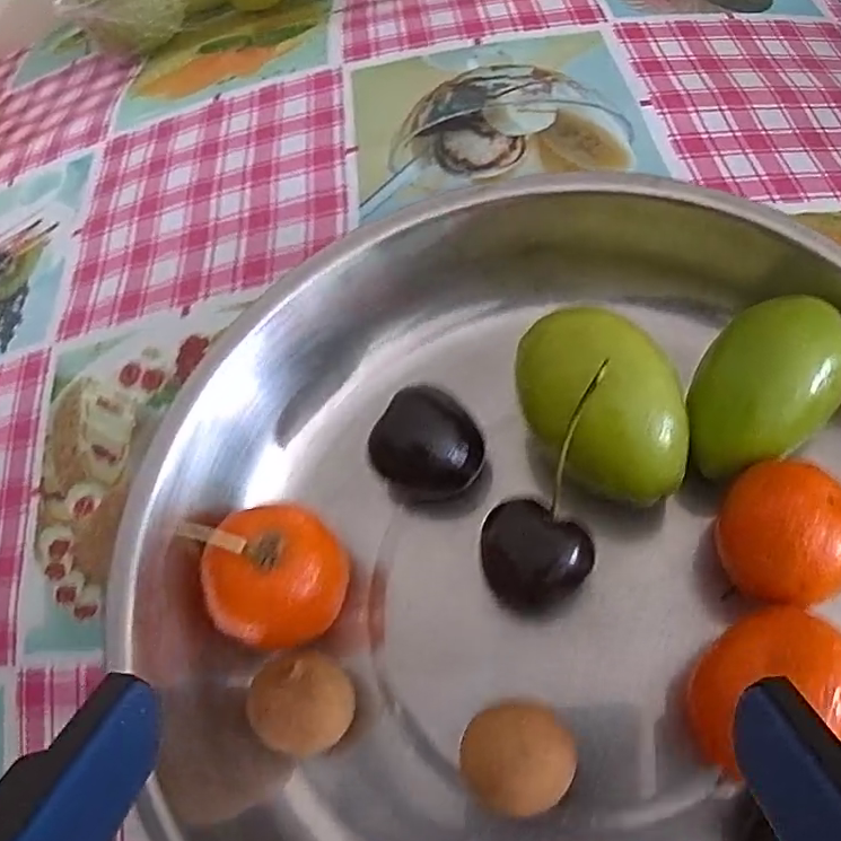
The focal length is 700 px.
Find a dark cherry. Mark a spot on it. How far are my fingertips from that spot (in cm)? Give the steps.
Where the fingertips would meet: pixel (446, 665), depth ≈ 12.9 cm
Dark cherry: pixel (425, 446), depth ≈ 17.7 cm
Forward = object depth - fingertip depth = 17.7 - 12.9 = 4.8 cm
Right of the fingertips ≈ -0.5 cm
Down from the fingertips ≈ -4.4 cm
Distance = sqrt(forward^2 + right^2 + down^2) = sqrt(4.8^2 + (-0.5)^2 + (-4.4)^2) = 6.5 cm
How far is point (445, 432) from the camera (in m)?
0.18
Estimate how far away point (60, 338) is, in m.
0.24
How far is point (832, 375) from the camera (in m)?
0.15
